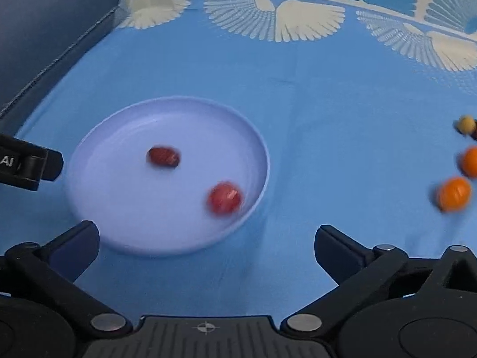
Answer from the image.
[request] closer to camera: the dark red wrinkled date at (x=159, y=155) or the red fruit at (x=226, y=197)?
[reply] the red fruit
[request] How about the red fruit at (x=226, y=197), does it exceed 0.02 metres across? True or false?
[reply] true
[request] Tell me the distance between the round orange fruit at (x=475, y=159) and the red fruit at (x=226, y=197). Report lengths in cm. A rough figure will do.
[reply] about 30 centimetres
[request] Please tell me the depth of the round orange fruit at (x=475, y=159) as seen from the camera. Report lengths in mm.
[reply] about 296 millimetres
